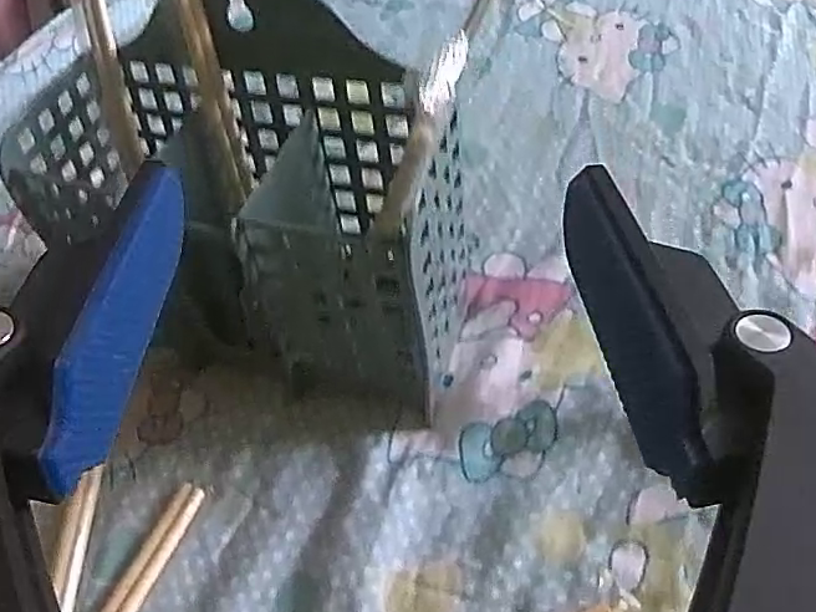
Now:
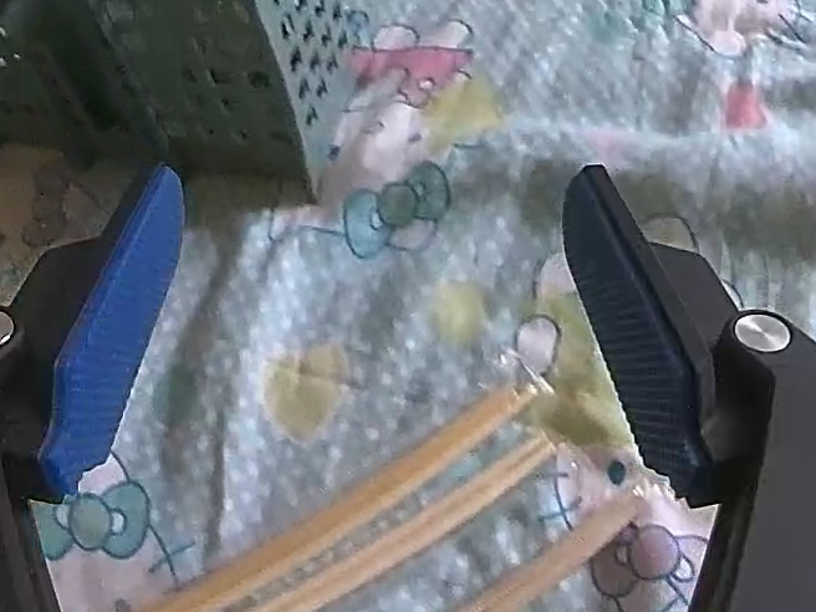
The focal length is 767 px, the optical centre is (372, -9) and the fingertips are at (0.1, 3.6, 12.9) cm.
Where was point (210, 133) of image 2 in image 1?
[336, 361]
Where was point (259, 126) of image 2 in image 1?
[383, 351]
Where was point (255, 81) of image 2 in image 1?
[386, 310]
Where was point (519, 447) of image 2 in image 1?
out of view
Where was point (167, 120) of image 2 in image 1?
[295, 348]
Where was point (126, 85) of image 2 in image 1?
[257, 313]
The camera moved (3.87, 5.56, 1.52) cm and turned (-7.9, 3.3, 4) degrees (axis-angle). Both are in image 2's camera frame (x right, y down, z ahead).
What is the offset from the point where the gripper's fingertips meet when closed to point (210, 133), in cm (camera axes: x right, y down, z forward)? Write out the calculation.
Same point in image 1: (336, 361)
Lens distortion: too large to triangulate
Depth by eye ≈ 27.6 cm
Right of the camera ≈ -6.0 cm
Down from the camera ≈ 5.3 cm
Offset = (right, down, depth) - fingertips = (-6.0, 5.3, 27.6) - (0.1, 3.6, 12.9) = (-6.1, 1.7, 14.7) cm
Between the fingers? no
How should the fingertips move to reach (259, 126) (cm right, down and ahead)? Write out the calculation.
Same point in image 1: (383, 351)
Lens distortion: too large to triangulate
Depth by eye ≈ 26.5 cm
Right of the camera ≈ -4.0 cm
Down from the camera ≈ 4.8 cm
Offset = (right, down, depth) - fingertips = (-4.0, 4.8, 26.5) - (0.1, 3.6, 12.9) = (-4.1, 1.2, 13.6) cm
Between the fingers? no
